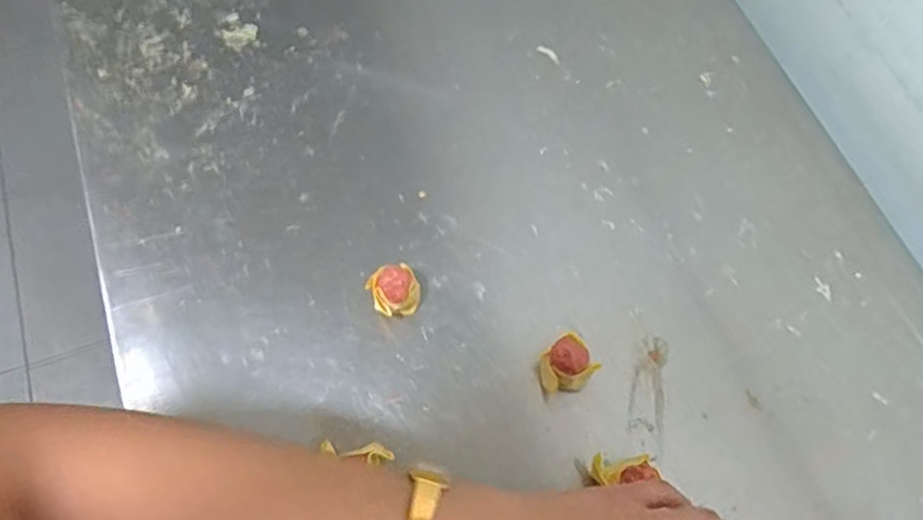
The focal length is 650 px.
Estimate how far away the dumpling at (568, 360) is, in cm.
46.2
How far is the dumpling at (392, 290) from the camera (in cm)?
48.2
